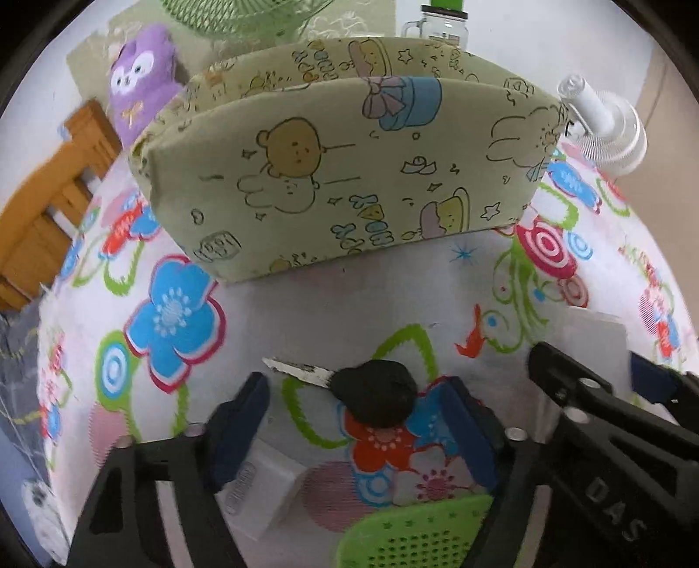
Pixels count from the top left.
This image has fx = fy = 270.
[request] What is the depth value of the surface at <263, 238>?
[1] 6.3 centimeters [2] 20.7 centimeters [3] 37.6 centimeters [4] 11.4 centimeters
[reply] 4
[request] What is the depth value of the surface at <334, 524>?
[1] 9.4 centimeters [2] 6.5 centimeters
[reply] 1
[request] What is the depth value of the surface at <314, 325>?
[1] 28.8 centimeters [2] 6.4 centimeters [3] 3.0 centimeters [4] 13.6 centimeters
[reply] 4
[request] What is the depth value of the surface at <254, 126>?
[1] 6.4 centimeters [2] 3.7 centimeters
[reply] 1
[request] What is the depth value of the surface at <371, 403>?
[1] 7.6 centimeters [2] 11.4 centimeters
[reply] 2
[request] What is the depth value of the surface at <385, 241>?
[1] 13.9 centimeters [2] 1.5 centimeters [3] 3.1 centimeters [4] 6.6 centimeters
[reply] 1
